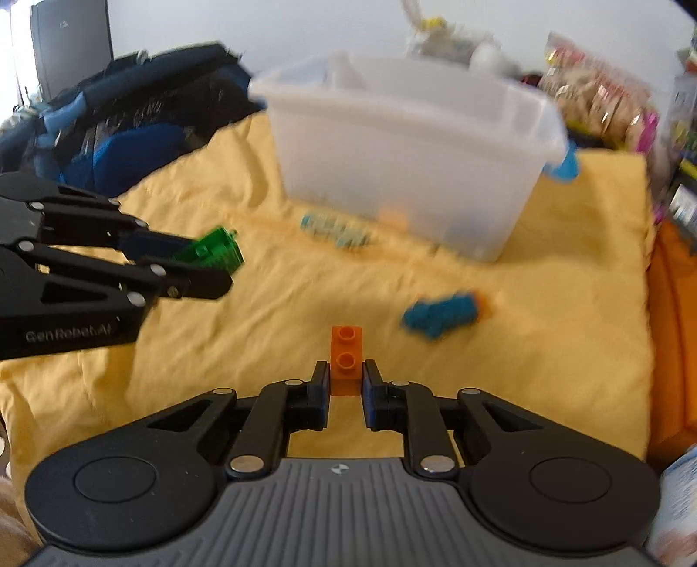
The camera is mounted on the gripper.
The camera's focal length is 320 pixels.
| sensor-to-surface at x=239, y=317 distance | 0.233 m |
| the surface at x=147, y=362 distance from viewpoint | 0.203 m |
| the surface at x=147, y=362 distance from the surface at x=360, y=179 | 0.232 m |
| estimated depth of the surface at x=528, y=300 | 0.246 m |
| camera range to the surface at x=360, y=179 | 0.277 m |
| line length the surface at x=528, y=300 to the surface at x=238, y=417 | 0.249 m |
